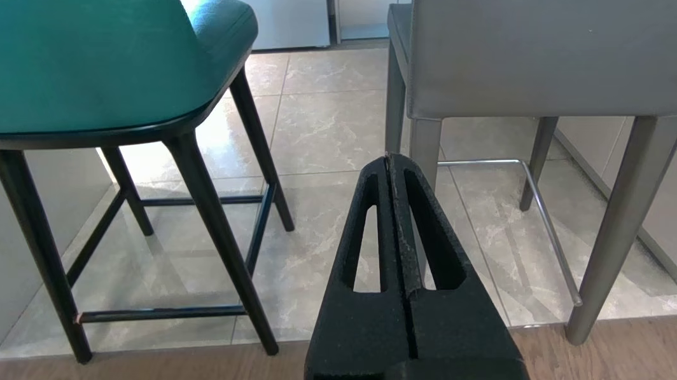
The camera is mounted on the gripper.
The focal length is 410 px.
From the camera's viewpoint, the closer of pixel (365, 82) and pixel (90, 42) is pixel (90, 42).
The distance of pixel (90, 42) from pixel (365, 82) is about 63 inches.
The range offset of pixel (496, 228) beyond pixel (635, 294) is 8 inches.
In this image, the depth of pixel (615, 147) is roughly 42 inches.
